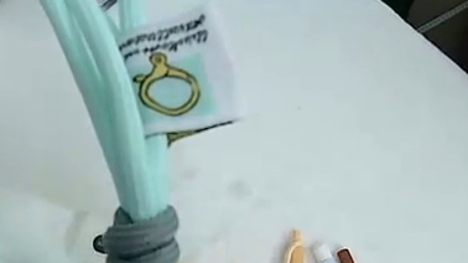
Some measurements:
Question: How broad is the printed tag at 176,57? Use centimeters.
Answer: 2.2 cm

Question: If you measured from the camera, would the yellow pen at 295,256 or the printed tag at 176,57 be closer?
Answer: the printed tag

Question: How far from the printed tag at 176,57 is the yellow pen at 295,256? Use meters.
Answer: 0.312 m

